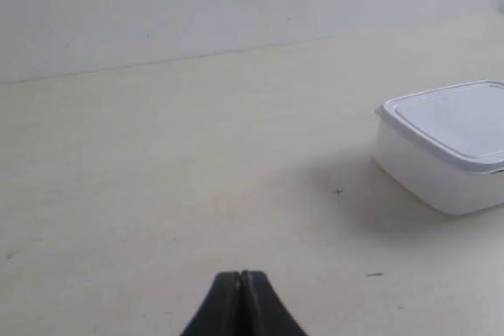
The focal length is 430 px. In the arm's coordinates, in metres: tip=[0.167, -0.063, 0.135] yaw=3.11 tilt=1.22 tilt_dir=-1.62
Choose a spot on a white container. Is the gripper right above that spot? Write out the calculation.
White container: pixel (454, 143)
Where the gripper would land: below the image
Error right in the image ≈ 0.198 m
Error up in the image ≈ 0.246 m
Image right, in the arm's axes = (cos(yaw), sin(yaw)) = (cos(3.11), sin(3.11)) = (-1.000, 0.032)
Image up, in the arm's axes = (-sin(yaw), cos(yaw)) = (-0.032, -1.000)
Move = error right × image right + error up × image up = 0.198 × (-1.000, 0.032) + 0.246 × (-0.032, -1.000) = (-0.206, -0.240) m
New position = tip + move = (0.167, -0.063) + (-0.206, -0.240) = (-0.039, -0.303) m
Distance to move = √((-0.206)² + (-0.240)²) = 0.316 m
Lined up (within 0.02 m)? 0.316 ≥ 0.02, so no
